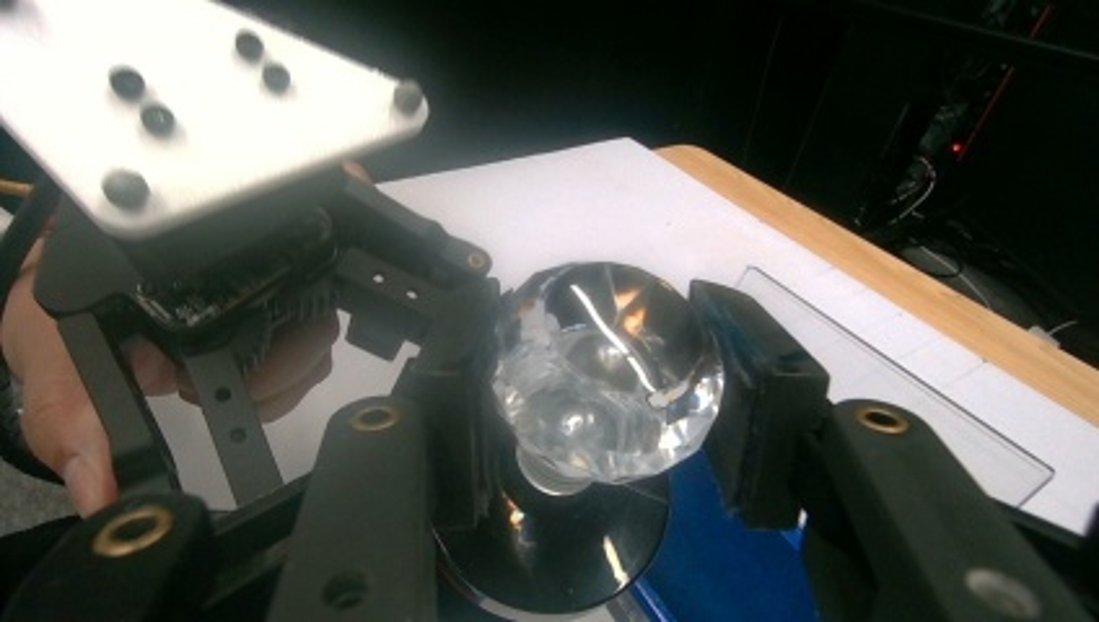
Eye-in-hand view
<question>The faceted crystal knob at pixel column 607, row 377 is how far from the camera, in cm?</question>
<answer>about 8.6 centimetres</answer>
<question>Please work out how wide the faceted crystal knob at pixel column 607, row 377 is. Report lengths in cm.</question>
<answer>about 3.5 centimetres</answer>
